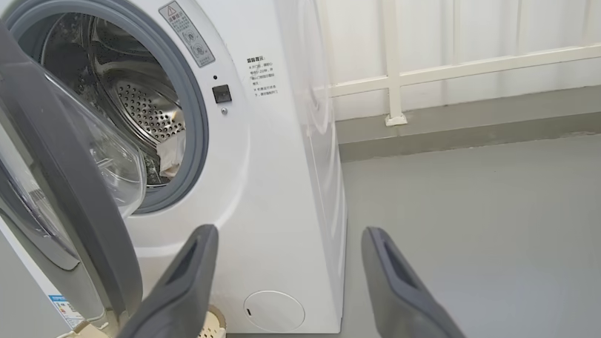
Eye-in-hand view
what depth is the white washing machine near [279, 154] at
Answer in inches. Roughly is fine. Use a full sentence.
The range from the camera to the white washing machine near [279, 154] is 18 inches.
How far does the camera sit from pixel [279, 90] (inches)? Roughly is fine. Use a full sentence.
From where the picture was taken, pixel [279, 90] is about 17 inches away.
Find the distance between pixel [218, 104] and the camera. Answer in inches. Roughly is fine. Tell me briefly.
The image puts pixel [218, 104] at a depth of 18 inches.
How far away does pixel [273, 38] sit from the point where this was shot (inches)? Roughly is fine. Tell me briefly.
Pixel [273, 38] has a depth from the camera of 16 inches.
If I drew a straight line from pixel [218, 104] to the white washing machine near [279, 154], how long would it be (inches)? Roughly is fine. Use a full sentence.
The distance of pixel [218, 104] from the white washing machine near [279, 154] is about 4 inches.
